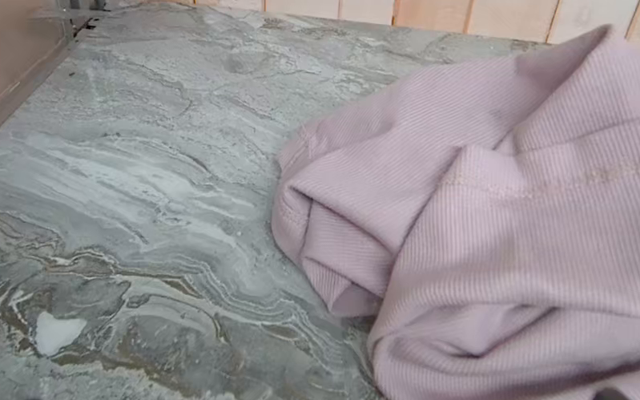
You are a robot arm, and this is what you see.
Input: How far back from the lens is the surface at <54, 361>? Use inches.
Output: 9in or so.
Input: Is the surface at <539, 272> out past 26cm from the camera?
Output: no
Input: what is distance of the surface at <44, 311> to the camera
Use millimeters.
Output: 245mm from the camera.
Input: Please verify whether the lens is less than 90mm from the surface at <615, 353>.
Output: no
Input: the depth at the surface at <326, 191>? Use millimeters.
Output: Maybe 240mm.
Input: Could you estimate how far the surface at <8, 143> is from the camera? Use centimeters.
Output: Roughly 32cm.
